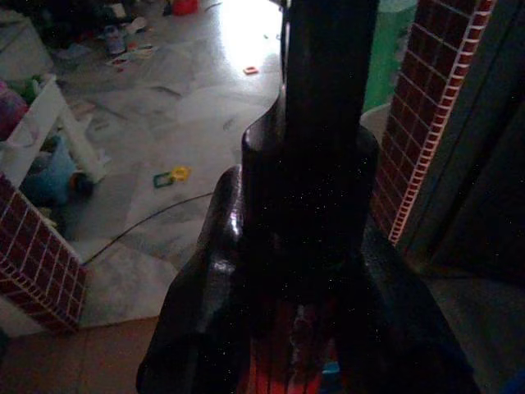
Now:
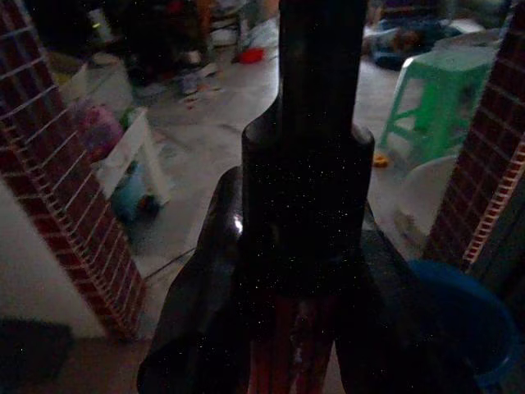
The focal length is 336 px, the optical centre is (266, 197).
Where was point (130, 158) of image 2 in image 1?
[41, 134]
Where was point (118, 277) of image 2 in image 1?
[45, 269]
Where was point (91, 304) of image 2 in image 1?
[17, 303]
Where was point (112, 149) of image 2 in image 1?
[15, 128]
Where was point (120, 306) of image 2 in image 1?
[53, 299]
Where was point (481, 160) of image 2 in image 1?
[413, 107]
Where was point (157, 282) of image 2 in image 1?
[97, 267]
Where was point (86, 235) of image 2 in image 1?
out of view
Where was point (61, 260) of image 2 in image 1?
out of view
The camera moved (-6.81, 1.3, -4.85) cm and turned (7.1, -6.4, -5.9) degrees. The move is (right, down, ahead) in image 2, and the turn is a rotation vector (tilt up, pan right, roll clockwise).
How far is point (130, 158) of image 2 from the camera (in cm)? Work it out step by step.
In image 1: (41, 134)
Lens distortion: small
Corrected for the turn = (41, 134) rotated by (-7.1, 6.4, 5.9) degrees = (100, 160)
Disparity in x = 100 − 130 = -30 px
Pixels from centre = 100 − 266 = -166 px
Depth = (focal length × move right − pixels from centre × move ahead) ÷ disparity = (336 × (-6.81) − (-166) × (-4.85)) ÷ (-30) = (-2288.16 − 805.1) ÷ (-30) = -3093.26 ÷ (-30) = 103.1 cm
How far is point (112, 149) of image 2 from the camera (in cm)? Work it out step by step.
In image 1: (15, 128)
Lens distortion: small
Corrected for the turn = (15, 128) rotated by (-7.1, 6.4, 5.9) degrees = (79, 153)
Disparity in x = 79 − 112 = -33 px
Pixels from centre = 79 − 266 = -187 px
Depth = (focal length × move right − pixels from centre × move ahead) ÷ disparity = (336 × (-6.81) − (-187) × (-4.85)) ÷ (-33) = (-2288.16 − 906.95) ÷ (-33) = -3195.11 ÷ (-33) = 96.8 cm
